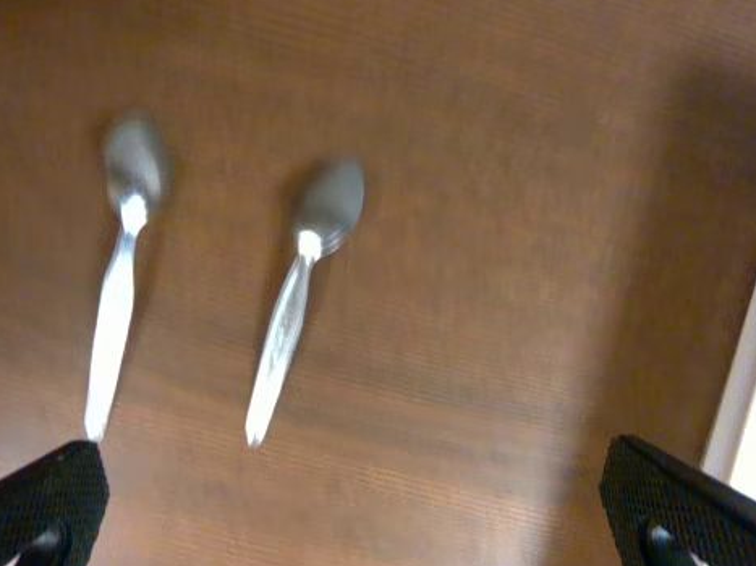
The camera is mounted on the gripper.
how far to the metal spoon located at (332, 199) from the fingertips 15.0 centimetres.
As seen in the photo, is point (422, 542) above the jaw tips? No.
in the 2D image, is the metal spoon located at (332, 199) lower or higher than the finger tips Higher.
